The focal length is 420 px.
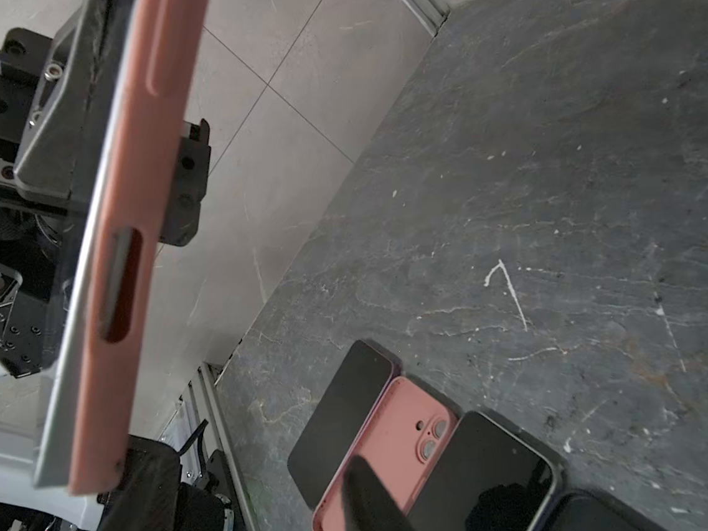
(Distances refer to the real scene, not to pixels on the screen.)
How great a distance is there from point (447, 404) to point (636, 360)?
0.125 meters

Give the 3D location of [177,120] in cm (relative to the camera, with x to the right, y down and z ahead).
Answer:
(-2.8, -2.2, 6.1)

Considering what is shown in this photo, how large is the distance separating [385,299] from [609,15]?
13.33 inches

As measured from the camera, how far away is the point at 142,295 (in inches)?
2.62

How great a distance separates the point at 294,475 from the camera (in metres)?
0.434

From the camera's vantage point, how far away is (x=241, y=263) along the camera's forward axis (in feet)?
2.395

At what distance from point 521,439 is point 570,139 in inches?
9.66

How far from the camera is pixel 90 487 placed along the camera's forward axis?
73 millimetres

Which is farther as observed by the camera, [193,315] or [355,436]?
[193,315]

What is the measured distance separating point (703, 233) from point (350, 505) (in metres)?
0.314

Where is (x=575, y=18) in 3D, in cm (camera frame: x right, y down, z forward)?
(22.5, -24.7, 49.3)

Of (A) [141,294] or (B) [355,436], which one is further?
(B) [355,436]

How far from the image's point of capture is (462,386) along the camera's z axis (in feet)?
1.197

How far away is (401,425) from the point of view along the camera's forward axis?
0.380 m

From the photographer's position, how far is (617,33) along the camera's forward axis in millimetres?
440

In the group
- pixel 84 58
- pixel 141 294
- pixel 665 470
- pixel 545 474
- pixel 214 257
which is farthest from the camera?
pixel 214 257

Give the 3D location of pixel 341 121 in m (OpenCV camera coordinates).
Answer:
(-0.029, -0.246, 0.759)

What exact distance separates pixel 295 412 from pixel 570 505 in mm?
284

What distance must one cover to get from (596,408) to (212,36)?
25.34 inches

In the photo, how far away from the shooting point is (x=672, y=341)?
0.954ft

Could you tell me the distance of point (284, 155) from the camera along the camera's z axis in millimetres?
722

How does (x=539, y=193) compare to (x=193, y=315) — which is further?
(x=193, y=315)

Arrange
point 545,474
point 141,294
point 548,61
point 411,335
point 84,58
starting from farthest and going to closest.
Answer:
point 548,61 > point 411,335 > point 545,474 > point 84,58 > point 141,294
